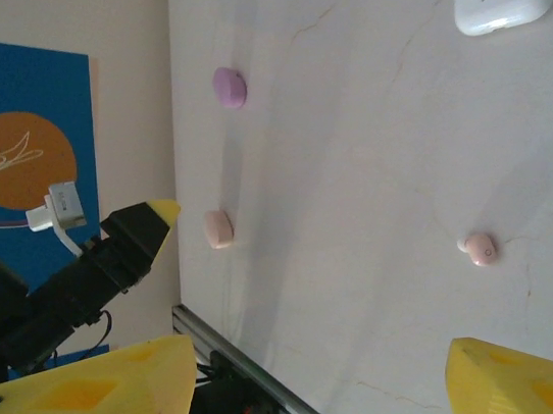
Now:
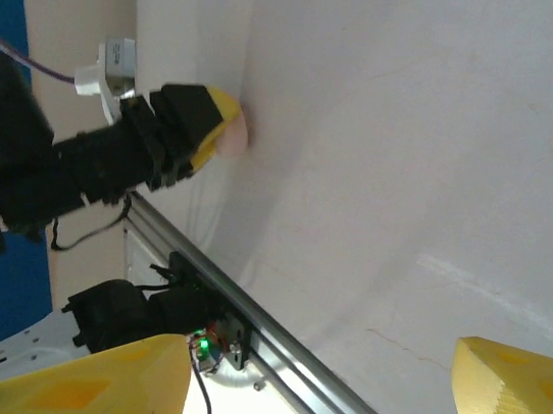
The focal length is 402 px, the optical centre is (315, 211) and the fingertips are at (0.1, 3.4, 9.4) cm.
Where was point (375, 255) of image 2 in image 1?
[351, 318]
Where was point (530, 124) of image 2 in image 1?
[418, 202]
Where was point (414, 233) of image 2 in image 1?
[372, 295]
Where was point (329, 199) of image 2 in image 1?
[314, 282]
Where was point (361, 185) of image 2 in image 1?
[332, 266]
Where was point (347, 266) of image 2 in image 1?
[335, 332]
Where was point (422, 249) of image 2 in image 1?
[379, 306]
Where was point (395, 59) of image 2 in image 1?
[337, 173]
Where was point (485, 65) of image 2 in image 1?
[387, 168]
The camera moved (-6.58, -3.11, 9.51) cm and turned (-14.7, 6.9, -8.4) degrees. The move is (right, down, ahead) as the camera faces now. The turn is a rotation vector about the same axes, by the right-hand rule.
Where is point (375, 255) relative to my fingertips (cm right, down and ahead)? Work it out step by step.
Match in image 1: (351, 318)
Lens distortion: small
Corrected for the turn = (351, 318) rotated by (14.7, -6.9, 8.4) degrees = (294, 213)
Disparity in x = 294 - 375 = -81 px
Pixels from centre = 294 - 315 = -21 px
Depth = (focal length · move right - pixels from centre · move ahead) / disparity = (402 · (-6.58) - (-21) · 9.51) / (-81) = (-2645.16 - (-199.71)) / (-81) = -2445.45 / (-81) = 30.2 cm
Right of the camera = (x - centre x) · depth / focal length = (375 - 315) · 30.2 / 402 = 4.5 cm
Down from the camera = (y - centre y) · depth / focal length = (255 - 211) · 30.2 / 402 = 3.3 cm
Offset = (right, down, depth) - fingertips = (4.5, 3.3, 30.2) - (0.1, 3.4, 9.4) = (4.4, -0.1, 20.8) cm
Between the fingers? no
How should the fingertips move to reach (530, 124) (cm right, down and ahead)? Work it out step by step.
Match in image 1: (418, 202)
Lens distortion: small
Corrected for the turn = (418, 202) rotated by (14.7, -6.9, 8.4) degrees = (378, 110)
Disparity in x = 378 - 530 = -152 px
Pixels from centre = 378 - 315 = 63 px
Depth = (focal length · move right - pixels from centre · move ahead) / disparity = (402 · (-6.58) - 63 · 9.51) / (-152) = (-2645.16 - 599.13) / (-152) = -3244.29 / (-152) = 21.3 cm
Right of the camera = (x - centre x) · depth / focal length = (530 - 315) · 21.3 / 402 = 11.4 cm
Down from the camera = (y - centre y) · depth / focal length = (124 - 211) · 21.3 / 402 = -4.6 cm
Offset = (right, down, depth) - fingertips = (11.4, -4.6, 21.3) - (0.1, 3.4, 9.4) = (11.3, -8.0, 11.9) cm
Between the fingers? no
